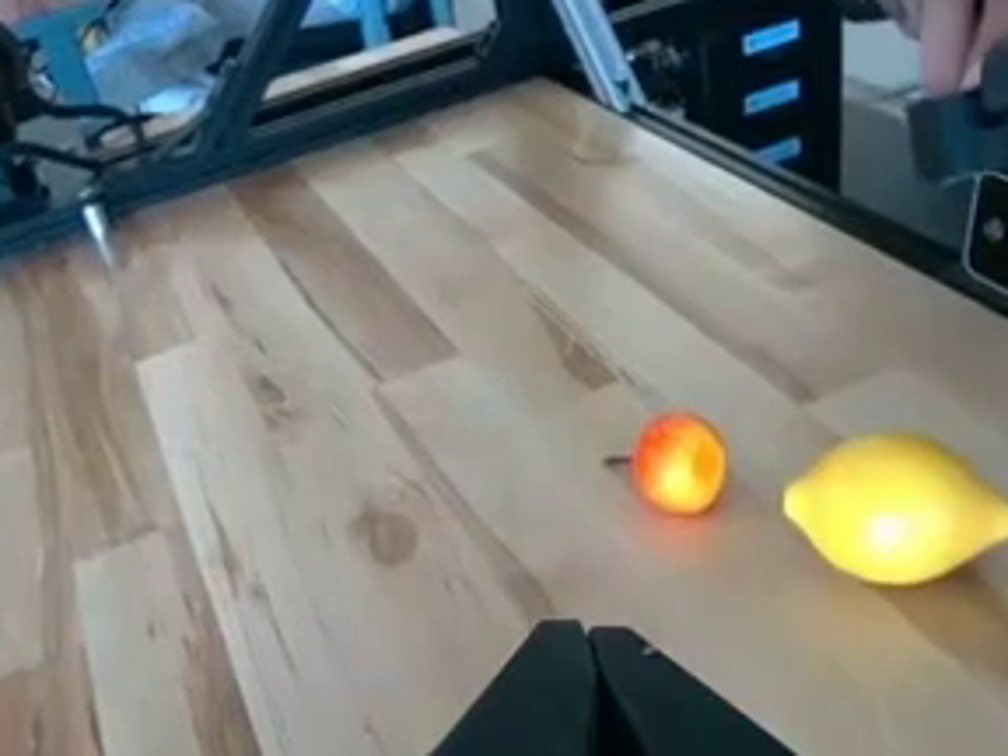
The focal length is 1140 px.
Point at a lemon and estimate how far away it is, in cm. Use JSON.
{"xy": [887, 505], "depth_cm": 31.8}
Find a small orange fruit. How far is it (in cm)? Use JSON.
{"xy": [677, 467], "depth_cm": 37.0}
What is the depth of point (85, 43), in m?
1.811
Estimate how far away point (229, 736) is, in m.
0.341
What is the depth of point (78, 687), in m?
0.371
